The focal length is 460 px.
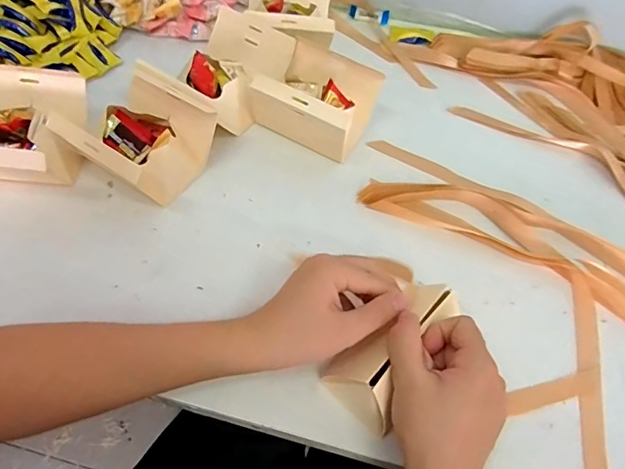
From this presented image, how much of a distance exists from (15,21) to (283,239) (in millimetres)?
486

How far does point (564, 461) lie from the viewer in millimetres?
412

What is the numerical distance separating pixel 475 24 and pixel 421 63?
0.148m

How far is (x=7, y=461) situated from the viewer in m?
0.914

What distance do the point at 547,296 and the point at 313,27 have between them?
450mm

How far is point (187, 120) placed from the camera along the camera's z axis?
0.525 meters

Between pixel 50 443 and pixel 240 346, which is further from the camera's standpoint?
pixel 50 443

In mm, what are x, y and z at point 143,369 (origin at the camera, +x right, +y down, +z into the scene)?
(-133, 106, 346)

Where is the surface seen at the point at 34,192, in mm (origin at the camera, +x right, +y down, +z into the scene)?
(-310, -47, 487)

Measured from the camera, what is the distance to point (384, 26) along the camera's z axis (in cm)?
77.4

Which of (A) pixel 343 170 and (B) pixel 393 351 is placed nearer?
(B) pixel 393 351

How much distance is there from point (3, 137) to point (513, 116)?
0.658 metres

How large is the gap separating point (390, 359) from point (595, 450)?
8.46 inches

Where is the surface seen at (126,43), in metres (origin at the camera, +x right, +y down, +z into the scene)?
(-0.274, -0.280, 0.661)

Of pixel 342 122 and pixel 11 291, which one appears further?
pixel 342 122

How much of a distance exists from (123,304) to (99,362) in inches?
4.24

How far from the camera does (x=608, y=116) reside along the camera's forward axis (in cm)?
70.1

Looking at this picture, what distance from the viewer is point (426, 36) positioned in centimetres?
76.5

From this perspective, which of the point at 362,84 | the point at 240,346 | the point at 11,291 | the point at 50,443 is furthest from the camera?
the point at 50,443

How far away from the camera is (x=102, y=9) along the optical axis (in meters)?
0.681

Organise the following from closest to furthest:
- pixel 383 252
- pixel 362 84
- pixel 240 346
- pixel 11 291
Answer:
pixel 240 346 → pixel 11 291 → pixel 383 252 → pixel 362 84

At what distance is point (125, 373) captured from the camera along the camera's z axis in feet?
1.121

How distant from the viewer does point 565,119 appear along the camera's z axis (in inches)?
27.29
